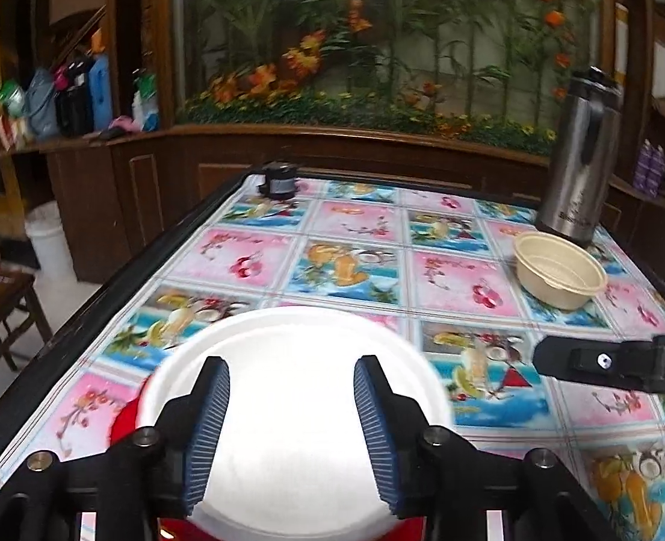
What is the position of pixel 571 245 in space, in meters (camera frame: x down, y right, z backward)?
(-0.036, 0.354, -0.464)

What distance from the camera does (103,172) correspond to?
129.0 cm

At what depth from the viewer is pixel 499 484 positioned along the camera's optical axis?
0.217 ft

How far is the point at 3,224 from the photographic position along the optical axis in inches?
61.39

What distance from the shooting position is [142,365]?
0.291 meters

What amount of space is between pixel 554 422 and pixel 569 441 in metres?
0.024

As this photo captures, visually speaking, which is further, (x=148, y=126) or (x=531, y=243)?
(x=148, y=126)

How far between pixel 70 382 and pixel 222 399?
0.832 ft

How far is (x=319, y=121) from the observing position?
4.411 feet

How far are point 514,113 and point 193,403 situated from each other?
157.5cm

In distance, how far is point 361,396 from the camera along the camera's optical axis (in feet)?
0.356

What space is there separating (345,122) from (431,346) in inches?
46.86

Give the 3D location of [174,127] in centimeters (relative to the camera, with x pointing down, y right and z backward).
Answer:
(-59.2, -63.5, -134.5)

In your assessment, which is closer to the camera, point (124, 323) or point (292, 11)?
point (124, 323)

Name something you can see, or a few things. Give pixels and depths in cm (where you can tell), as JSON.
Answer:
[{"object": "table", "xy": [351, 260], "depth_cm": 47.3}, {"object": "steel thermos", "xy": [580, 158], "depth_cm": 48.3}, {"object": "white plate", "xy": [291, 356], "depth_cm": 21.3}, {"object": "beige bowl", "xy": [559, 272]}]

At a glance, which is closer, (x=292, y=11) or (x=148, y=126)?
(x=292, y=11)

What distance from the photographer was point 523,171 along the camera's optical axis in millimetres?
1290

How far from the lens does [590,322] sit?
38.7 centimetres
